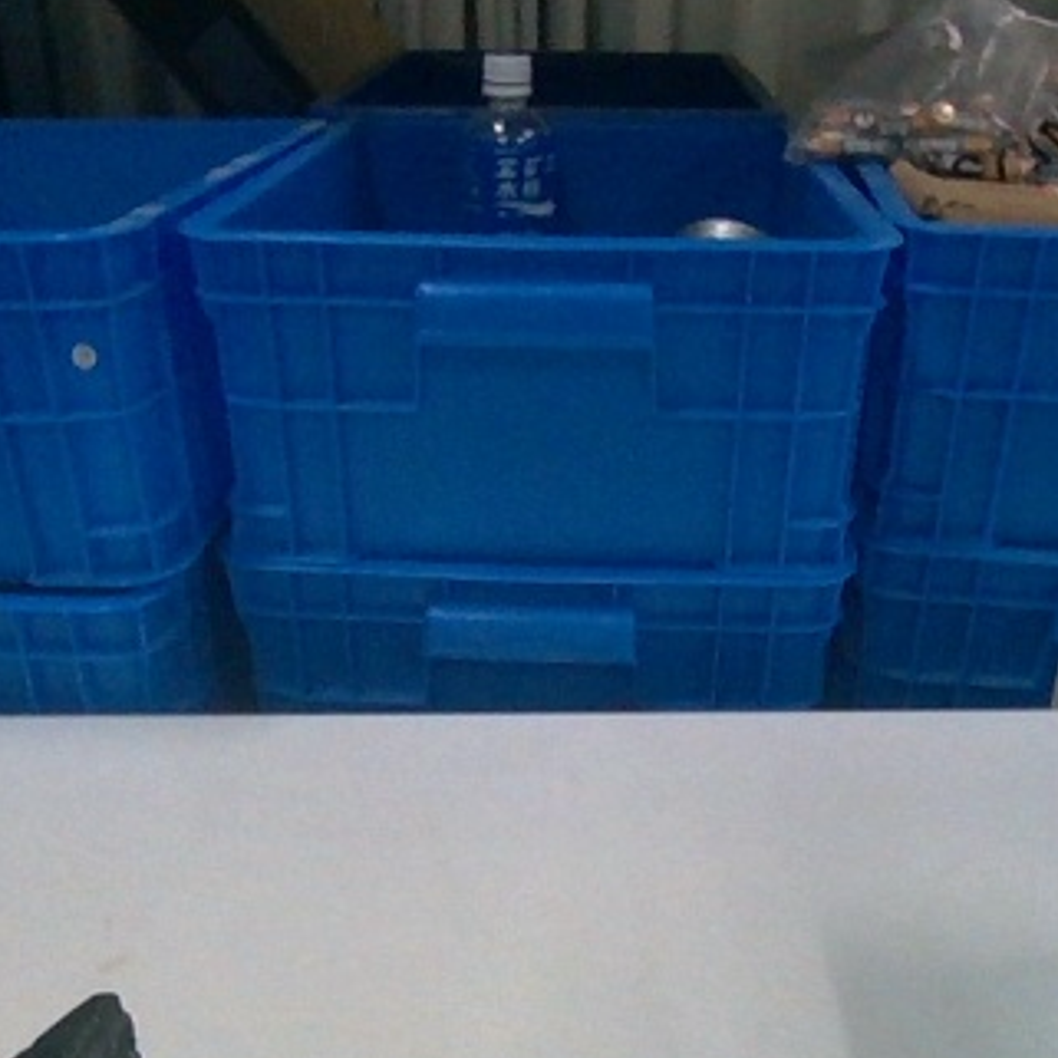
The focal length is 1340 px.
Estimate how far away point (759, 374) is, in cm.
59.7
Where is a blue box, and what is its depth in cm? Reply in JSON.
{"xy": [601, 397], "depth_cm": 60.2}
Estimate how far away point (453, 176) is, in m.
0.905
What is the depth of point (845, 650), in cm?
73.7
